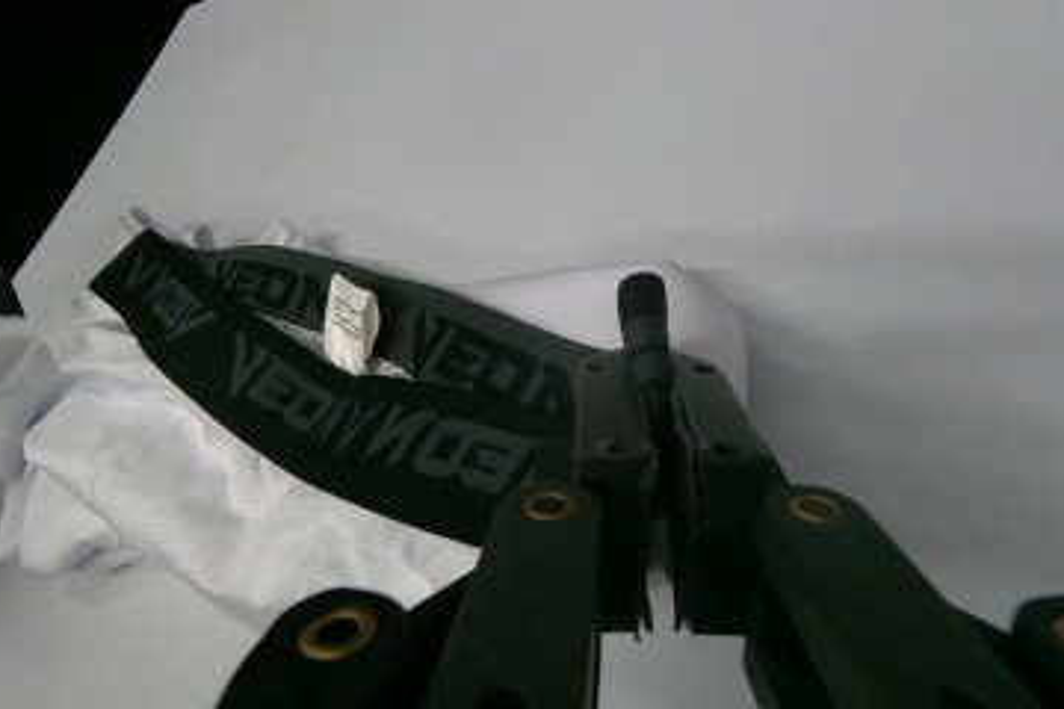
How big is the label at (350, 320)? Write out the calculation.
Actual size ≈ 2.6 cm
Edges: (342, 368), (357, 287)
Size in pixels = √((357 − 342)² + (368 − 287)²) = 82 px
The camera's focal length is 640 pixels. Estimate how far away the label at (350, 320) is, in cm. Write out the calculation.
Distance from the camera = focal length × actual size / size in pixels = 640 × 2.6 / 82 = 20.3 cm
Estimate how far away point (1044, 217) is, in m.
0.129
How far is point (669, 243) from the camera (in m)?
0.178
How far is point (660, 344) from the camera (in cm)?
10.7
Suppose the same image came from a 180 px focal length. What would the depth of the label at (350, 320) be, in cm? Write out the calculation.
Distance from the camera = focal length × actual size / size in pixels = 180 × 2.6 / 82 = 5.7 cm
